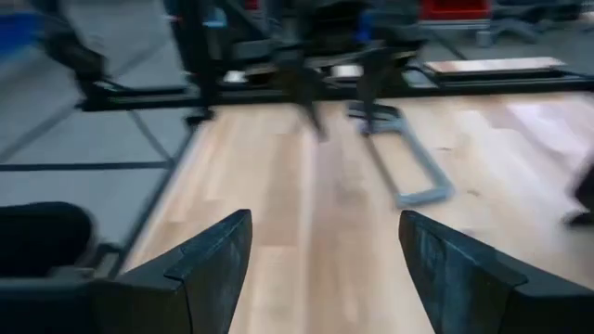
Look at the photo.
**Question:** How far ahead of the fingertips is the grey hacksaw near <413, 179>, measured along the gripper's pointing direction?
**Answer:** 276 mm.

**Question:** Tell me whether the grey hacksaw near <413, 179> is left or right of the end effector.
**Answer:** Right.

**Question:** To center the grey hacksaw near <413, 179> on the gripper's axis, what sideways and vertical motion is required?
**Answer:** Right 143 mm, down 99 mm.

